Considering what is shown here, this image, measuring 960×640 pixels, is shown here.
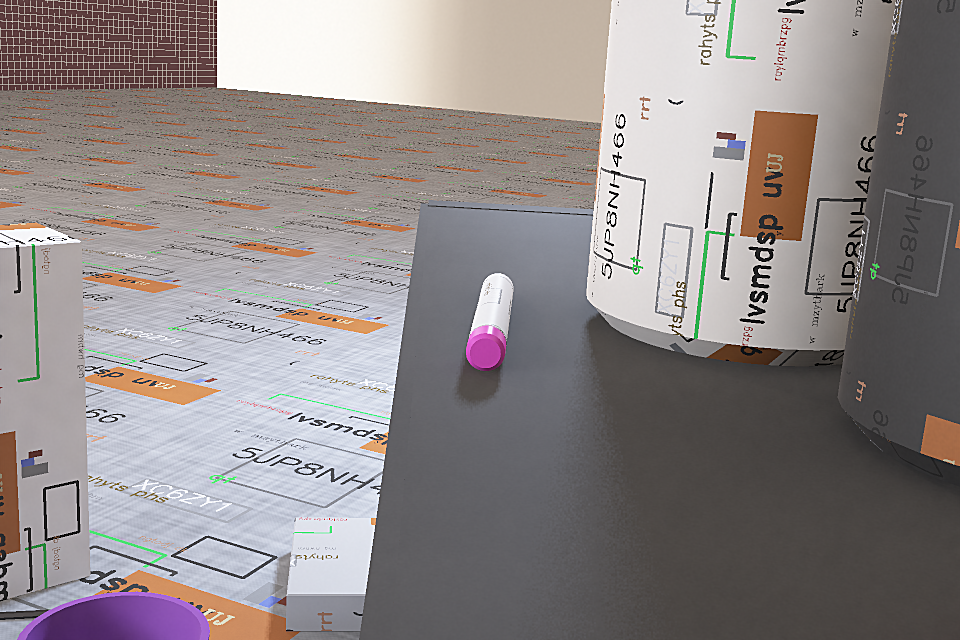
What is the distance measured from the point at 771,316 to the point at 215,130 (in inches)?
131.06

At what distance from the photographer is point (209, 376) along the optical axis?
1.03 meters

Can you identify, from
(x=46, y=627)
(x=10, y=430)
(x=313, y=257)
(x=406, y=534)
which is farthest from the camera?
(x=313, y=257)

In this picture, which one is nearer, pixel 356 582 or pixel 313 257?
pixel 356 582

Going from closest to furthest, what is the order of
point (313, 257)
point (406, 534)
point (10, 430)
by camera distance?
point (406, 534)
point (10, 430)
point (313, 257)

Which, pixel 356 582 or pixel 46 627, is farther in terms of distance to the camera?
pixel 356 582

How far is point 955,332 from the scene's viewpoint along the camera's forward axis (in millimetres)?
198

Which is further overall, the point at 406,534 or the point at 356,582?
the point at 356,582

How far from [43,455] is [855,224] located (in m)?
0.49

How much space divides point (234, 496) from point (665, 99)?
574mm

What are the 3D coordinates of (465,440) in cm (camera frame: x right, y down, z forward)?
(-0.3, 2.3, 21.5)

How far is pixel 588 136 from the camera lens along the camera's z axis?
4110mm

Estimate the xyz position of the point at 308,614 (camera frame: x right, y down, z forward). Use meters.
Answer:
(-0.093, 0.160, 0.602)

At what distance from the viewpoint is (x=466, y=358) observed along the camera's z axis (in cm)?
27.0

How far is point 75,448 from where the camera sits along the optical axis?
626 mm

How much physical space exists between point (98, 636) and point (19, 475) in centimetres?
21.4

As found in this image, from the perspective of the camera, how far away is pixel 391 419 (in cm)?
22.4

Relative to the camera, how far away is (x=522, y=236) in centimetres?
44.6

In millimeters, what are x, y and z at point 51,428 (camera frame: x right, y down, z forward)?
(-237, 60, 613)

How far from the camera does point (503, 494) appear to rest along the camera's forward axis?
0.624ft

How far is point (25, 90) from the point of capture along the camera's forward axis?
464.6 cm

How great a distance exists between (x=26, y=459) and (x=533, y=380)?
442mm

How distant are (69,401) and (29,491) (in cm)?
5.4
